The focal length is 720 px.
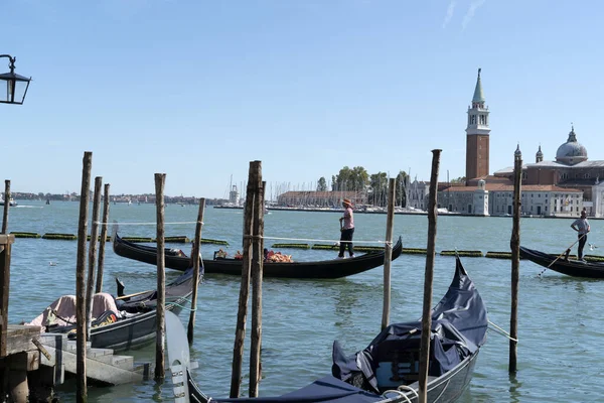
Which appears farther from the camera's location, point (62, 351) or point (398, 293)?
point (398, 293)

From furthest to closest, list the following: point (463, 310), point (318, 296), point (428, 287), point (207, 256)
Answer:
point (207, 256)
point (318, 296)
point (463, 310)
point (428, 287)

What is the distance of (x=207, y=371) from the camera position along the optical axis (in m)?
7.41

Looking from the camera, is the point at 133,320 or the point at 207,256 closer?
the point at 133,320

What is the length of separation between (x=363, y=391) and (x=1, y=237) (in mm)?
2750

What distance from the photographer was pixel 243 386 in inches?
273

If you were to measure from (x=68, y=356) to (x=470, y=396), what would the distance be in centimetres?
368

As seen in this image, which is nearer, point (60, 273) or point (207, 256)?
point (60, 273)

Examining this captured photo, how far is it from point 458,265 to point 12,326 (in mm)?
4864

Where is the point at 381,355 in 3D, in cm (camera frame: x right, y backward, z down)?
(64, -582, 124)

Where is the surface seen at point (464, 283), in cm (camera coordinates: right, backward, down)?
(179, -794, 90)

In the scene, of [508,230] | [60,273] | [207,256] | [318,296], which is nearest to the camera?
[318,296]

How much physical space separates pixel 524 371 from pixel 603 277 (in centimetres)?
984

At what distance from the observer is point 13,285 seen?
13500mm

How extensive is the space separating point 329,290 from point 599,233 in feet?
153

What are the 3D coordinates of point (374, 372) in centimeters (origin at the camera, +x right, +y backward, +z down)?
(58, -575, 136)

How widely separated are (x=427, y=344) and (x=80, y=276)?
2919 millimetres

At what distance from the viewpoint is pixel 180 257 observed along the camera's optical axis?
15.8m

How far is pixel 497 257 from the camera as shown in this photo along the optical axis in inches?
954

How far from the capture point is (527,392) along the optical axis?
23.4 feet

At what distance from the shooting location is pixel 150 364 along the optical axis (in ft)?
22.9

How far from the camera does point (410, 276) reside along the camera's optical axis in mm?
17656

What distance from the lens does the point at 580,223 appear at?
15.9m
